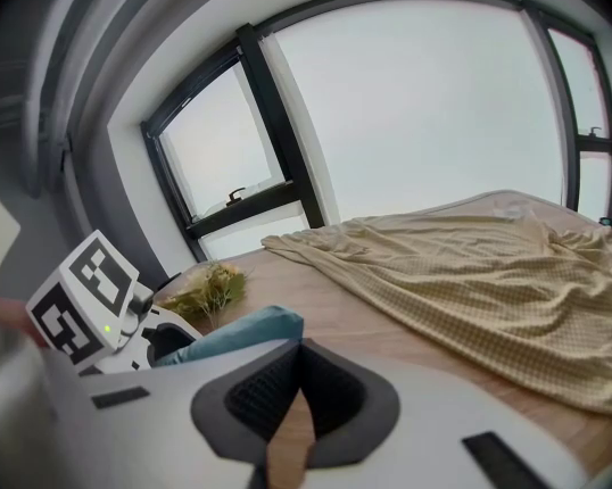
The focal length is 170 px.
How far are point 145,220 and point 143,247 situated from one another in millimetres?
174

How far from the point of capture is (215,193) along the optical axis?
99.0 cm

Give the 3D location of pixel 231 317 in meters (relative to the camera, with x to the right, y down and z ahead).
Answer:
(-0.133, 0.131, 0.276)

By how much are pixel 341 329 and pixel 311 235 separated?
0.334m

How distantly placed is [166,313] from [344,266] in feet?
0.893

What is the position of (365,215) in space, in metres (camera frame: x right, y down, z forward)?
(0.303, -0.148, 0.849)

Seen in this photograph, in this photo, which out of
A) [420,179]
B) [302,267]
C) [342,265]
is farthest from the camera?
[420,179]

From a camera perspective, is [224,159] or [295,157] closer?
[295,157]

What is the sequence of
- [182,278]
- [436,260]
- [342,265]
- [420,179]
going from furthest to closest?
[420,179] → [182,278] → [342,265] → [436,260]

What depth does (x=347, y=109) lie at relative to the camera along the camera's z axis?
66.4cm

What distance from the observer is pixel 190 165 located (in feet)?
3.071

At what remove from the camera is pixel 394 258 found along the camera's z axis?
261 mm

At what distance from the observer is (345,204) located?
852mm

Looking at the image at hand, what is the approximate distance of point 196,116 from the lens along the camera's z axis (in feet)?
2.584

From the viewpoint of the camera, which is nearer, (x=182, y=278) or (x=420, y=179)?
(x=182, y=278)

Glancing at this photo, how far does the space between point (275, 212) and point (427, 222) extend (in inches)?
28.87

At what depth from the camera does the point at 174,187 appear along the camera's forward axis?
3.149 feet

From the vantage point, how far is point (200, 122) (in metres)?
0.802

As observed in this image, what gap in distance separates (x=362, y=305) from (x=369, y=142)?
764 millimetres

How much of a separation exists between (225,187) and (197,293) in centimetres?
84.6

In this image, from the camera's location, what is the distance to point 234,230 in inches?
40.86

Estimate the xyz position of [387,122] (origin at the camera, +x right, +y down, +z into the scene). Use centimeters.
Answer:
(36.6, -54.8, 64.7)

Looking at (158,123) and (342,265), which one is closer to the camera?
(342,265)
